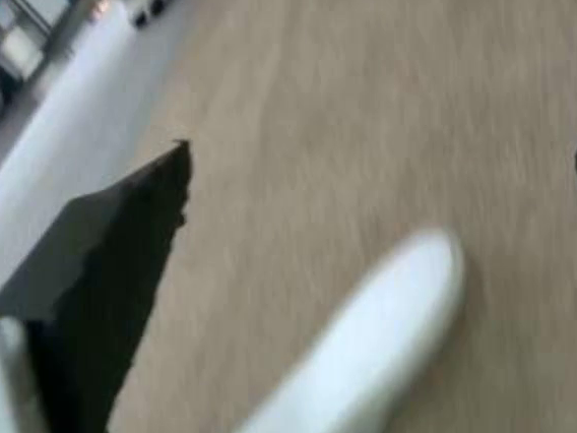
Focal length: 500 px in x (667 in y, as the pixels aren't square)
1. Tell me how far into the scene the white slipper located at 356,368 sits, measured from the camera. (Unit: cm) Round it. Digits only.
30
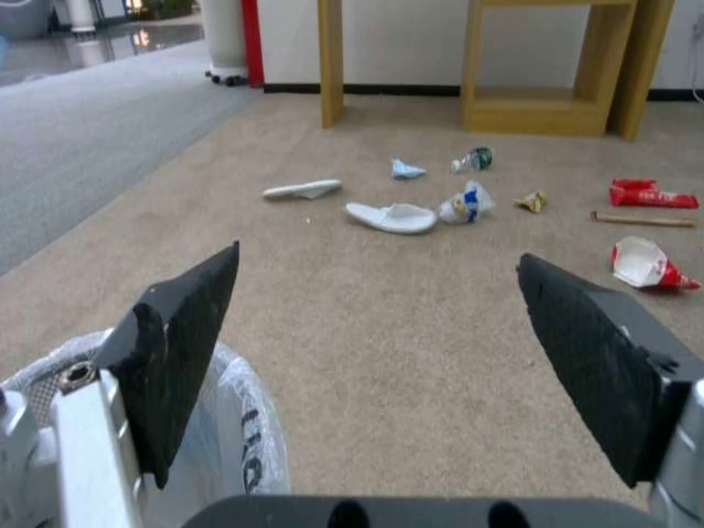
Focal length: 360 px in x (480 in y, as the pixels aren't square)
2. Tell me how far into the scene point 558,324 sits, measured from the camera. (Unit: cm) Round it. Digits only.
10
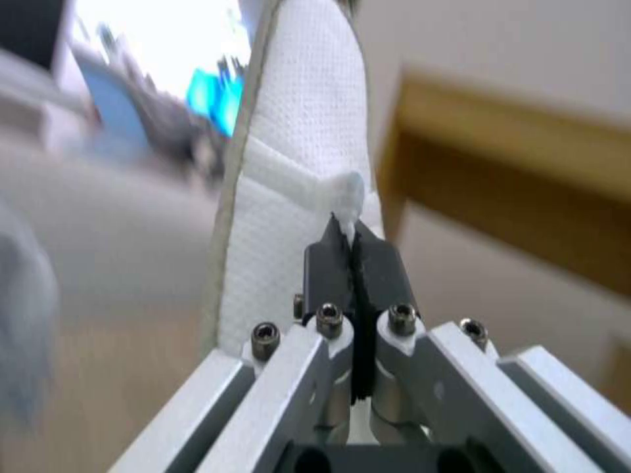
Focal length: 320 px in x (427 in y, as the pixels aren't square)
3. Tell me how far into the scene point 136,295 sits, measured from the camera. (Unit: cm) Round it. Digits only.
113
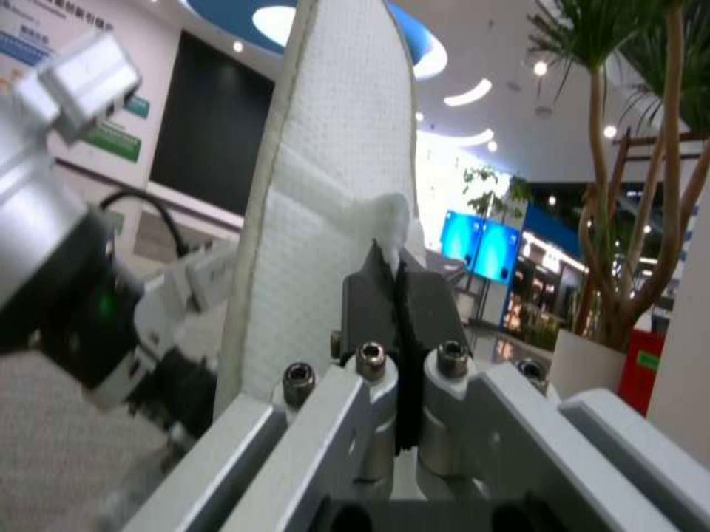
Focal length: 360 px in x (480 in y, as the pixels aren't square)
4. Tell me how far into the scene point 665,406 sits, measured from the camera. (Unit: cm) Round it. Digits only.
118
